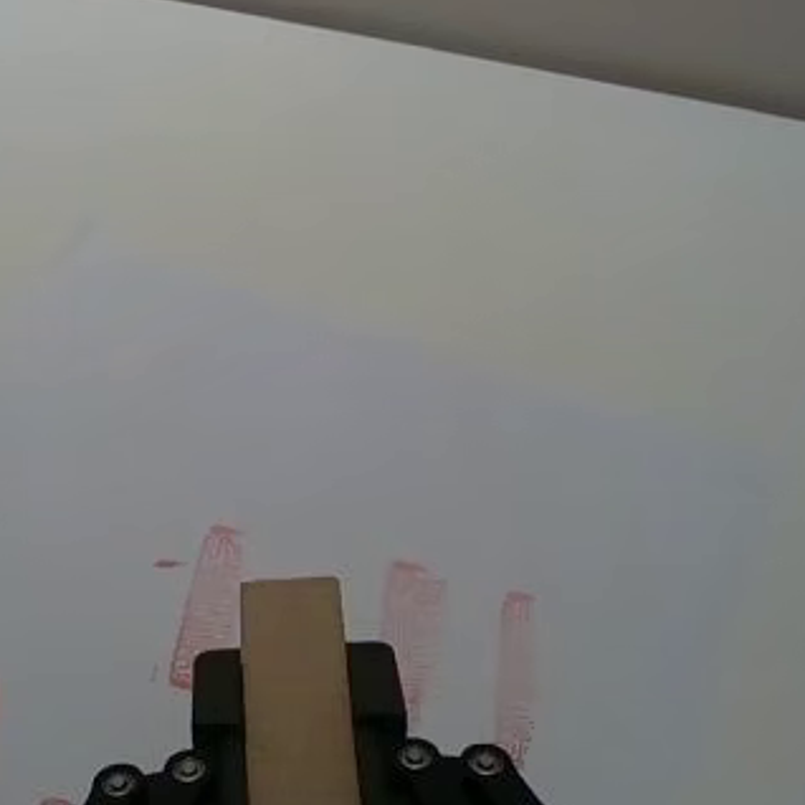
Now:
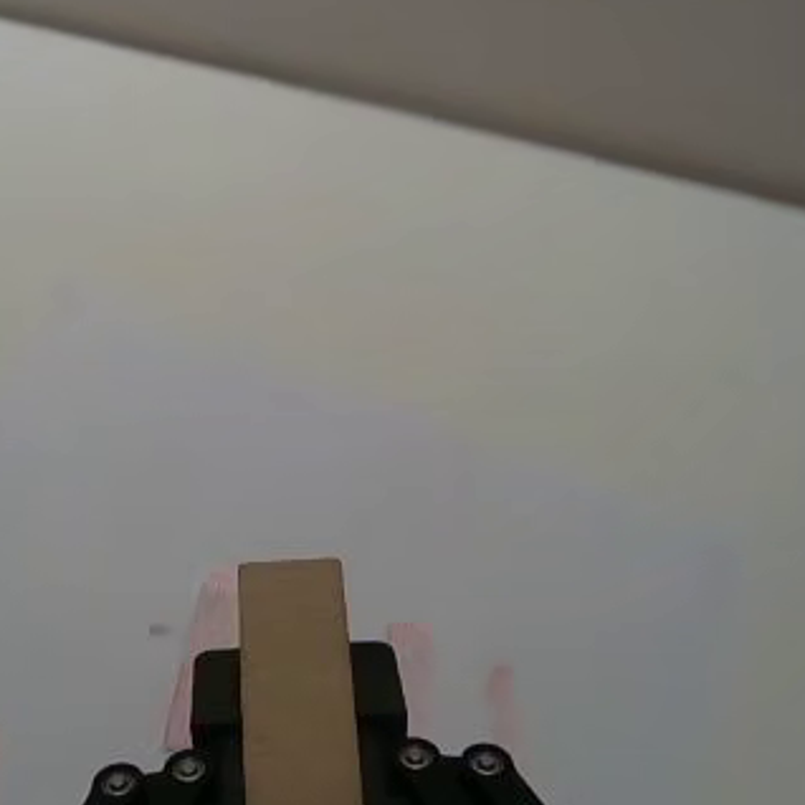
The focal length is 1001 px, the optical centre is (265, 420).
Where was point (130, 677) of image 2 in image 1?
[136, 613]
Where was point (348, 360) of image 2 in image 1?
[361, 304]
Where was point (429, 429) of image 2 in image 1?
[443, 370]
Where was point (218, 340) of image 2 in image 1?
[231, 285]
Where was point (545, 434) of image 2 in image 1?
[563, 375]
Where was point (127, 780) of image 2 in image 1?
on the gripper
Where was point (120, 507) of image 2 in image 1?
[128, 448]
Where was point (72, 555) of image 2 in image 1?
[79, 495]
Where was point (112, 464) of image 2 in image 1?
[122, 406]
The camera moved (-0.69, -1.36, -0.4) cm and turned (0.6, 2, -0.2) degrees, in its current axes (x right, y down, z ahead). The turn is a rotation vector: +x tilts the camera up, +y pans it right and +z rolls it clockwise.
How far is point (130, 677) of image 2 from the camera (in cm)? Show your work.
Same point in image 1: (136, 613)
Lens distortion: small
With the camera's turn undone = (136, 613) rotated by (-0.6, -2, 0.2) degrees = (99, 624)
Shift in y = 624 − 677 = -53 px
Pixels from centre = 624 − 420 = 204 px
Depth = (focal length × move down − pixels from centre × move ahead) / shift = (1001 × (-1.36) − 204 × (-0.4)) / (-53) = (-1361.36 − (-81.6)) / (-53) = -1279.76 / (-53) = 24.1 cm
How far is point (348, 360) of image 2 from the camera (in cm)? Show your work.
Same point in image 1: (361, 304)
Lens distortion: small
With the camera's turn undone = (361, 304) rotated by (-0.6, -2, 0.2) degrees = (326, 315)
Shift in y = 315 − 360 = -45 px
Pixels from centre = 315 − 420 = -105 px
Depth = (focal length × move down − pixels from centre × move ahead) / shift = (1001 × (-1.36) − (-105) × (-0.4)) / (-45) = (-1361.36 − 42) / (-45) = -1403.36 / (-45) = 31.2 cm
